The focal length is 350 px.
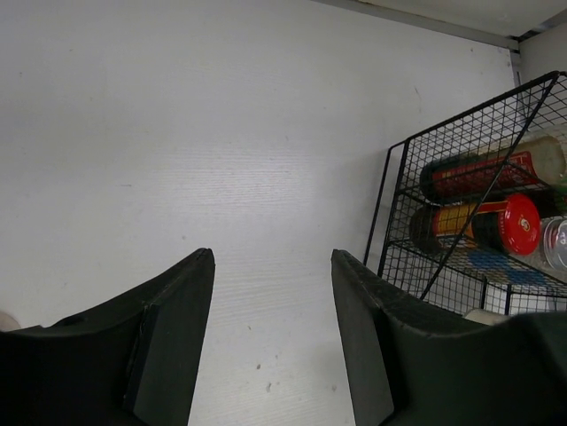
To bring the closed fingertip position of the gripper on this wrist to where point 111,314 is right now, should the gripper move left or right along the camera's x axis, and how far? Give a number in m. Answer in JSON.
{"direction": "left", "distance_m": 0.034}

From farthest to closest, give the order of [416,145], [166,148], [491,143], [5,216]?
[416,145] > [491,143] > [166,148] > [5,216]

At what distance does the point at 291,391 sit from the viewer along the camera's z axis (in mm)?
415

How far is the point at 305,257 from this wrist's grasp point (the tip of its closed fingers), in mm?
298

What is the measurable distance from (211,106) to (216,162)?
0.069 meters

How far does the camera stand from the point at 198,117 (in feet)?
1.340

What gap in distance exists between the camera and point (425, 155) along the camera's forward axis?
498 mm

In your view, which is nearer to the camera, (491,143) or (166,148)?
(166,148)

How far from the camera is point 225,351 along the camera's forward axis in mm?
390

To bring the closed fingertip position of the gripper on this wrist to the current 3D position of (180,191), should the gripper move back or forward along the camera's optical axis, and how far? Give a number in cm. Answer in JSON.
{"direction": "forward", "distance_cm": 24.1}

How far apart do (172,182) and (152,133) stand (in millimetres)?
58

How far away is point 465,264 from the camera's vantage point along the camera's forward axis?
0.451 metres

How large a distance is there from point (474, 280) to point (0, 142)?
2.121ft

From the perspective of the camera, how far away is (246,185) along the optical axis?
423 millimetres

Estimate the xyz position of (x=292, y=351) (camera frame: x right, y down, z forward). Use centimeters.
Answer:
(0.8, 16.3, 42.2)

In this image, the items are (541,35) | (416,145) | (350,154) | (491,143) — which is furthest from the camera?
(541,35)

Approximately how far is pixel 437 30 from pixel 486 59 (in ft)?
0.410

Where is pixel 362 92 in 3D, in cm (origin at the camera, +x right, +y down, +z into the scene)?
(11.4, -18.6, 51.3)

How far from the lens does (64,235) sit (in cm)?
34.0

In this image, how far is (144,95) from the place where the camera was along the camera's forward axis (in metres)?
0.387

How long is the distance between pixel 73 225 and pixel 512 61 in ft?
2.659

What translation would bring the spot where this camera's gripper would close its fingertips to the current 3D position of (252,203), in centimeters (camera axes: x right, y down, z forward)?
(-3.4, -3.4, 27.4)

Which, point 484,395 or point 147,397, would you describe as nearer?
point 484,395

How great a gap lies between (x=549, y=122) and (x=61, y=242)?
0.883 m

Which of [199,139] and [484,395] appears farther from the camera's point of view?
[199,139]

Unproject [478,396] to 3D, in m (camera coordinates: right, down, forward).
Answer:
(0.024, 0.022, 0.043)

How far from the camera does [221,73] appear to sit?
427mm
